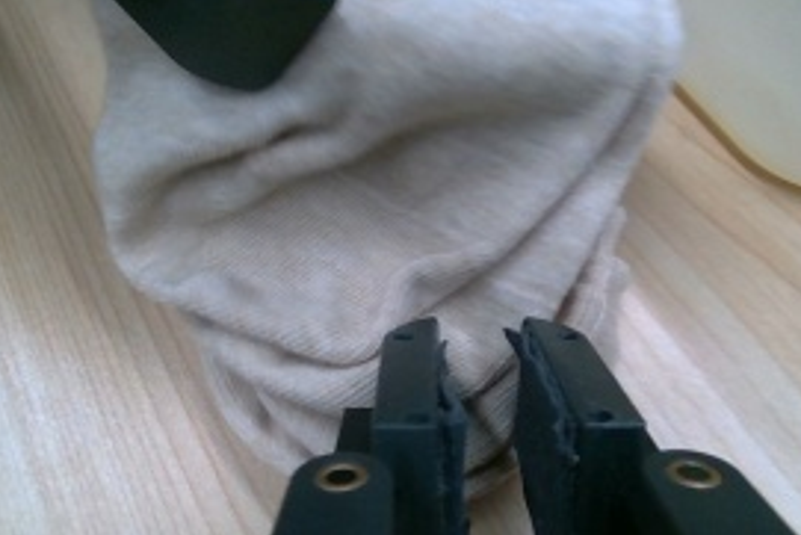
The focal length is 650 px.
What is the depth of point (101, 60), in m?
0.150
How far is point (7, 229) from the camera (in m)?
0.130
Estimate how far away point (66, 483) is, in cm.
11.0
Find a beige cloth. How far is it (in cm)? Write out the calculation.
Pixel: (362, 199)
Edge pixels: (112, 239), (617, 230)
Apparent size = sqrt((617 - 112)^2 + (239 - 230)^2) = 505 px
True size ≈ 7.7 cm
Distance from the camera = focal length * true size / apparent size = 650 * 7.7 / 505 = 9.9 cm
